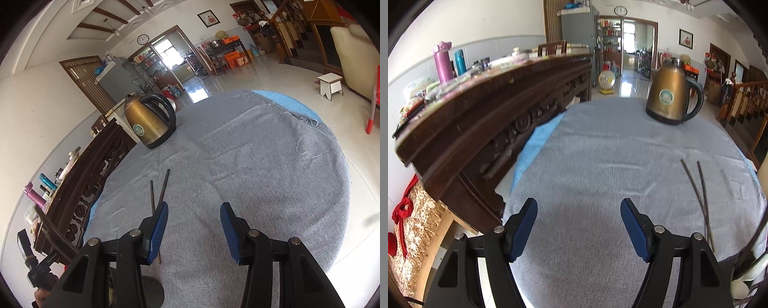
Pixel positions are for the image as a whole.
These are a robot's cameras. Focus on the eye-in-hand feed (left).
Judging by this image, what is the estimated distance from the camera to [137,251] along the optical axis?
67mm

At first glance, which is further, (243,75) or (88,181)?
(243,75)

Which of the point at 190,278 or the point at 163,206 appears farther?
the point at 190,278

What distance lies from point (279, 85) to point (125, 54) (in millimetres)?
4356

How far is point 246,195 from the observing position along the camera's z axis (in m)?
0.23

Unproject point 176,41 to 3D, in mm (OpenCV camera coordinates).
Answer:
(-484, -3848, 3231)

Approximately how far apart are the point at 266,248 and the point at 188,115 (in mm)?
599

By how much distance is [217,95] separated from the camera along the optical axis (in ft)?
1.93

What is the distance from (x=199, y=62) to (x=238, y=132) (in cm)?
468.9

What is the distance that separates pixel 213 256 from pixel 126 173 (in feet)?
1.69

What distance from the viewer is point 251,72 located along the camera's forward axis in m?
2.38

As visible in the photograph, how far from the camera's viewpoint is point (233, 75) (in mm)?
2742

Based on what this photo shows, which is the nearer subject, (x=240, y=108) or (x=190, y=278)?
(x=190, y=278)

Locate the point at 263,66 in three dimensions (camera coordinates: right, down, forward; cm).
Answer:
(152.7, -215.7, 230.2)

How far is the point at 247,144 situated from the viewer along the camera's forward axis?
29.9cm

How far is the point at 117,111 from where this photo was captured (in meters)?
1.60

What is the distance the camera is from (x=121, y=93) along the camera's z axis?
8.183ft
